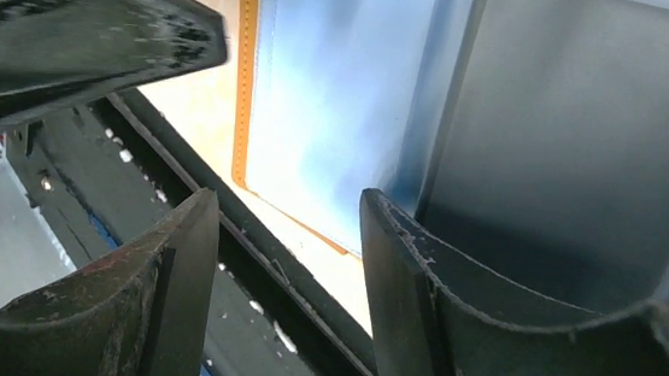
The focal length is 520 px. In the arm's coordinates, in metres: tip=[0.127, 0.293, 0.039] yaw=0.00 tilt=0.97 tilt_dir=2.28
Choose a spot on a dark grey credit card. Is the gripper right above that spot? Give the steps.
Dark grey credit card: pixel (599, 136)
Where the gripper would land: (342, 182)
Error right in the picture ≈ 0.071 m
Error up in the picture ≈ 0.025 m
Picture right, in the arm's axes = (cos(yaw), sin(yaw)) = (cos(0.00), sin(0.00)) = (1.000, 0.000)
Picture up, in the arm's axes = (-sin(yaw), cos(yaw)) = (0.000, 1.000)
Move = error right * picture right + error up * picture up = 0.071 * (1.000, 0.000) + 0.025 * (0.000, 1.000) = (0.071, 0.025) m
Goal = tip + move = (0.127, 0.293) + (0.071, 0.025) = (0.198, 0.318) m
Distance to move = sqrt(0.071^2 + 0.025^2) = 0.075 m
Lined up (within 0.02 m)? 0.075 >= 0.02, so no
